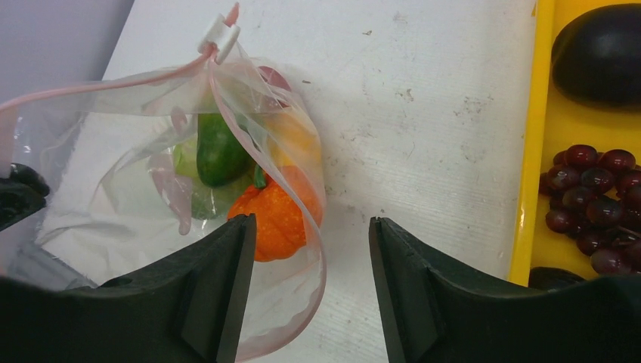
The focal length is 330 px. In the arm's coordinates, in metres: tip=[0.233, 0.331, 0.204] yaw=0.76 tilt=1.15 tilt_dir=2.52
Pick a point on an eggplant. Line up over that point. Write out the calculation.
Eggplant: pixel (597, 41)
Where the gripper would land: (389, 242)
Gap right in the picture ≈ 0.170 m
Gap up in the picture ≈ 0.139 m
Picture right, in the arm's axes = (cos(yaw), sin(yaw)) = (cos(0.76), sin(0.76)) = (0.725, 0.689)
Picture up, in the arm's axes = (-sin(yaw), cos(yaw)) = (-0.689, 0.725)
Move = gap right × picture right + gap up × picture up = 0.170 × (0.725, 0.689) + 0.139 × (-0.689, 0.725) = (0.027, 0.218) m
Goal = tip + move = (0.233, 0.331) + (0.027, 0.218) = (0.260, 0.549) m
Distance to move = √(0.027² + 0.218²) = 0.220 m
Lined up to begin with (within 0.02 m)? 0.220 ≥ 0.02, so no
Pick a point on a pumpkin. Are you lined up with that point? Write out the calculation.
Pumpkin: pixel (265, 202)
Where the gripper would land: (389, 242)
Gap right in the picture ≈ -0.069 m
Gap up in the picture ≈ 0.025 m
Picture right, in the arm's axes = (cos(yaw), sin(yaw)) = (cos(0.76), sin(0.76)) = (0.725, 0.689)
Picture up, in the arm's axes = (-sin(yaw), cos(yaw)) = (-0.689, 0.725)
Move = gap right × picture right + gap up × picture up = -0.069 × (0.725, 0.689) + 0.025 × (-0.689, 0.725) = (-0.067, -0.029) m
Goal = tip + move = (0.233, 0.331) + (-0.067, -0.029) = (0.166, 0.302) m
Distance to move = √((-0.067)² + (-0.029)²) = 0.073 m
Lined up (within 0.02 m)? 0.073 ≥ 0.02, so no
